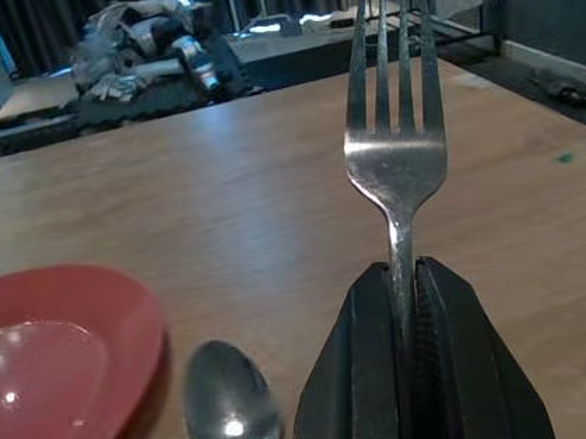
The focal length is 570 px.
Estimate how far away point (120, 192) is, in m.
0.484
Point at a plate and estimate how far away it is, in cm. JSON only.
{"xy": [21, 372], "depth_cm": 28.9}
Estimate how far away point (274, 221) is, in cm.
39.8
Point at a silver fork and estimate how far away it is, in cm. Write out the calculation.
Position in the image: (397, 167)
Edge pixels: (349, 176), (445, 168)
Span in the image = √((445 − 349)² + (176 − 168)²) = 96 px
Real span ≈ 2.1 cm
Depth = focal length × real span / span in the image = 570 × 2.1 / 96 = 12.5 cm
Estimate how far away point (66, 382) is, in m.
0.277
